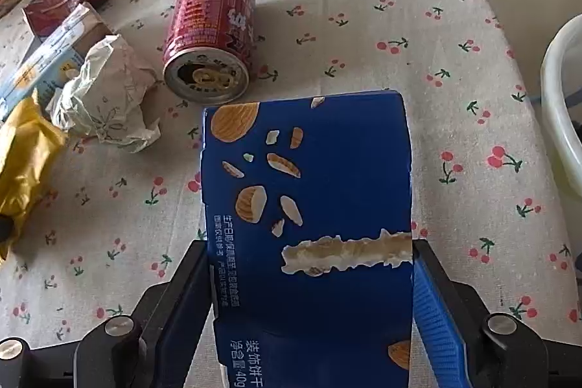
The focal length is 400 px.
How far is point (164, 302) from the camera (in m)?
0.084
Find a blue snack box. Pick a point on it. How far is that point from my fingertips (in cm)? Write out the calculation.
Where the fingertips would meet: at (314, 256), depth ≈ 12.9 cm
Blue snack box: at (306, 195), depth ≈ 10.7 cm
Forward = object depth − fingertip depth = 10.7 − 12.9 = -2.2 cm
Right of the fingertips ≈ -0.2 cm
Down from the fingertips ≈ -2.3 cm
Straight-line distance = √(forward² + right² + down²) = √((-2.2)² + (-0.2)² + (-2.3)²) = 3.2 cm
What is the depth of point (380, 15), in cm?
24.0
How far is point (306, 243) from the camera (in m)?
0.106
